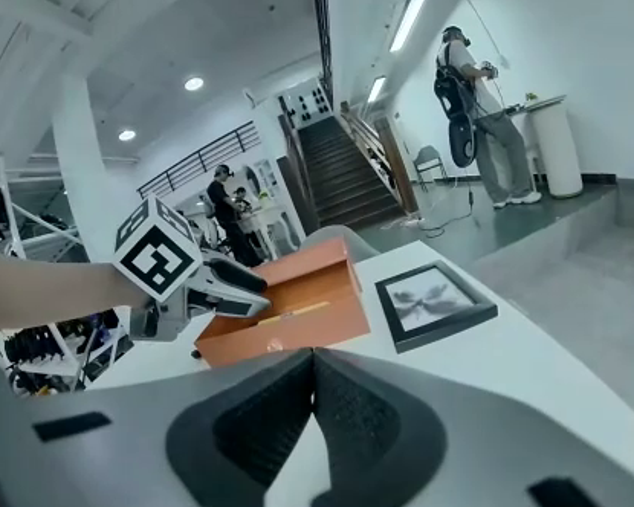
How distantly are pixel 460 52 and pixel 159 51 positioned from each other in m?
6.211

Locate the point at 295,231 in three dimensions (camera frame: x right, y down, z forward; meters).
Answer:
(-0.323, -0.333, 3.455)

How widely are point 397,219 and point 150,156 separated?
26.015 ft

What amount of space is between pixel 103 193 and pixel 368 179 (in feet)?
11.908

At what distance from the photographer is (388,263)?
17.80 inches

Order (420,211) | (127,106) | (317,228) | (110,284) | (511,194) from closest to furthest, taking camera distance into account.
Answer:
(110,284) < (511,194) < (420,211) < (317,228) < (127,106)

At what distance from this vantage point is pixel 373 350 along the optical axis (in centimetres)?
24.9

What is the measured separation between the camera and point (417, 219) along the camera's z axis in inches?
98.40

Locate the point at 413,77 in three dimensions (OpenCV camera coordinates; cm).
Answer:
(174.5, -314.3, 329.6)

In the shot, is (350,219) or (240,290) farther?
(350,219)

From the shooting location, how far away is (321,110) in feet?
24.988

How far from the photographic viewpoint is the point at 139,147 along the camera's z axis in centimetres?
632.6

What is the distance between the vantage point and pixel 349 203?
11.982ft

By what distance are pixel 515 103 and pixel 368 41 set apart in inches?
89.55

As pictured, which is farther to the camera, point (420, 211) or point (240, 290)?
point (420, 211)

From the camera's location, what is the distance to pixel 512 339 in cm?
17.1

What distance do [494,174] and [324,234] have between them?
1.800 metres

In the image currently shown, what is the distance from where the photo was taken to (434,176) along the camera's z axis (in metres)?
4.267

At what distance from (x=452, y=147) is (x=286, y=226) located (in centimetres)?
242.3

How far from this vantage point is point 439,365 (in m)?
0.191

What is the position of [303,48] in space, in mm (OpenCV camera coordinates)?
(-437, -6514, 5743)

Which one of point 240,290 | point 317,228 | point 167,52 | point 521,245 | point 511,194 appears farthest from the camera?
point 167,52

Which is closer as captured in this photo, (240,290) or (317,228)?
(240,290)
